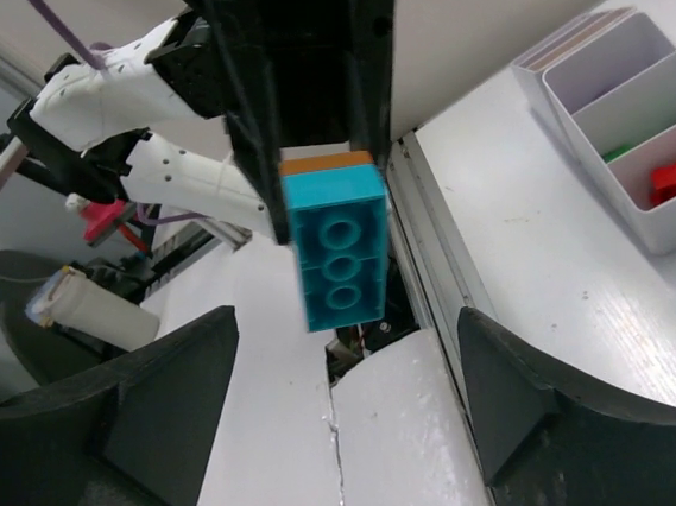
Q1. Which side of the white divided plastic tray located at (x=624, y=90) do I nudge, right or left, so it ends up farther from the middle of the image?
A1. left

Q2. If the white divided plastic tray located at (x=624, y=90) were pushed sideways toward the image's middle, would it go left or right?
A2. left

